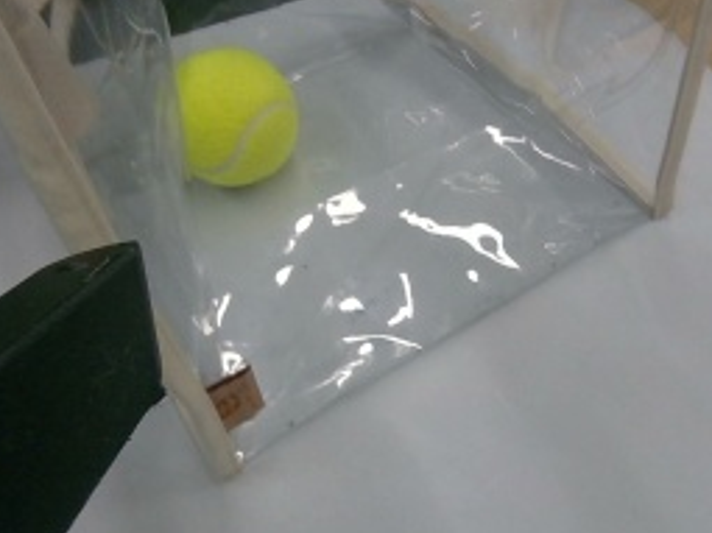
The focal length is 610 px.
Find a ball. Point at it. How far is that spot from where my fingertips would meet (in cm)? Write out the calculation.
Where the fingertips would meet: pixel (460, 308), depth ≈ 11.2 cm
Ball: pixel (235, 115), depth ≈ 27.9 cm
Forward = object depth - fingertip depth = 27.9 - 11.2 = 16.7 cm
Right of the fingertips ≈ -9.0 cm
Down from the fingertips ≈ -7.9 cm
Total distance = sqrt(forward^2 + right^2 + down^2) = sqrt(16.7^2 + (-9.0)^2 + (-7.9)^2) = 20.5 cm
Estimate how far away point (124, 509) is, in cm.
23.8
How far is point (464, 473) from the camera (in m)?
0.245
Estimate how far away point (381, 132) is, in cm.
34.7
